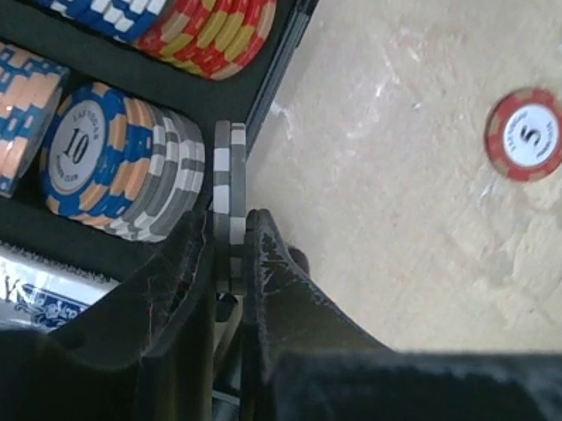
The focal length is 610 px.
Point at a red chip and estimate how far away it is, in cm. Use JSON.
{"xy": [527, 133], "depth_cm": 25.6}
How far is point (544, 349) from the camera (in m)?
0.273
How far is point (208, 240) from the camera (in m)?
0.117
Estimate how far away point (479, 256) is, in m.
0.261
